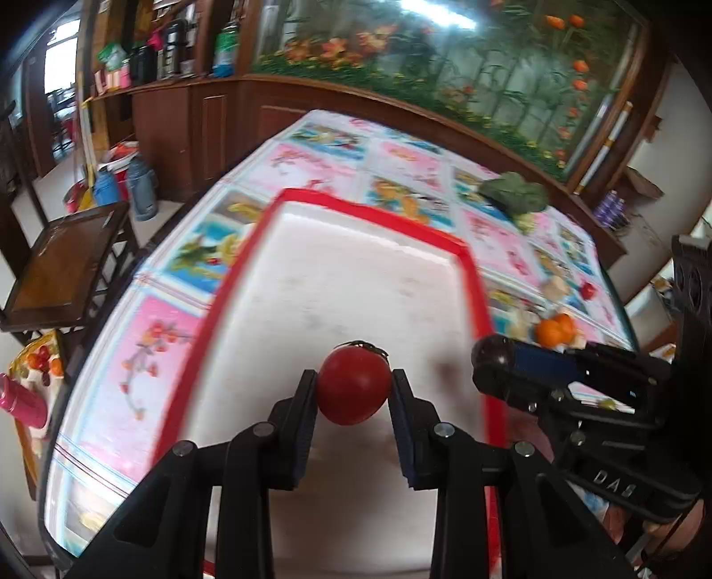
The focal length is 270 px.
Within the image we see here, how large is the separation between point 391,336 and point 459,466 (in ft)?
0.468

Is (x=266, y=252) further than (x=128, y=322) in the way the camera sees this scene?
Yes

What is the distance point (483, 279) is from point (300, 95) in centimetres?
117.1

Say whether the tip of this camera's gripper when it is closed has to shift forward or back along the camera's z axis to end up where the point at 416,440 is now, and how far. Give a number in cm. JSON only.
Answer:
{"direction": "back", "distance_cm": 5.2}

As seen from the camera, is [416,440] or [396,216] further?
[396,216]

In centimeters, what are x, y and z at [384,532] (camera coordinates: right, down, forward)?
(1.9, 13.2, 12.0)

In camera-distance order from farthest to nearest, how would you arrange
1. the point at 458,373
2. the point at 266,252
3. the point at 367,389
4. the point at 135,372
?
the point at 266,252 → the point at 458,373 → the point at 135,372 → the point at 367,389

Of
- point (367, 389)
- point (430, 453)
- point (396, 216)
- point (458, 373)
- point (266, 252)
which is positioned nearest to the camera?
point (430, 453)

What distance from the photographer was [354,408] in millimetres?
103

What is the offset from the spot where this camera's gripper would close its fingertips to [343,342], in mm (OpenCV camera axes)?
(-6, -10, 60)

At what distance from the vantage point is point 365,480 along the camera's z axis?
13.8 cm

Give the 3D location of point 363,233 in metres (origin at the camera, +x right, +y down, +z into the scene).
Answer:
(0.011, -0.072, 0.264)

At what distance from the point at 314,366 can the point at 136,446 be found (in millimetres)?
131

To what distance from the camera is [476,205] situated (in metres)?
0.399

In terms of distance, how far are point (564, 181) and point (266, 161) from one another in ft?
5.016

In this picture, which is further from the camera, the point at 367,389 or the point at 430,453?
the point at 367,389

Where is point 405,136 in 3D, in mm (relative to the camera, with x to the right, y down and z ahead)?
(107, -341, 467)

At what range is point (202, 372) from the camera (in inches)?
5.74

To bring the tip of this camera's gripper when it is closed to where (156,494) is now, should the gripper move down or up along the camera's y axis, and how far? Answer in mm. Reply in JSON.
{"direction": "down", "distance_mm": 16}

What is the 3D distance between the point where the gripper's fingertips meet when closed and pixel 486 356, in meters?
0.072

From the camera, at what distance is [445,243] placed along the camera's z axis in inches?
10.36

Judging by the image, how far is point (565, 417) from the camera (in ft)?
0.267

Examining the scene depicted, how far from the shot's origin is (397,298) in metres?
0.228

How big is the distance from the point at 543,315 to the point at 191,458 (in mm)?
361

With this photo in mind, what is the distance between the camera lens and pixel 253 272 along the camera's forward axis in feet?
0.674

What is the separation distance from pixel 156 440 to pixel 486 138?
1414mm

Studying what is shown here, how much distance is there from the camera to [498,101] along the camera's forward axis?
0.870 m
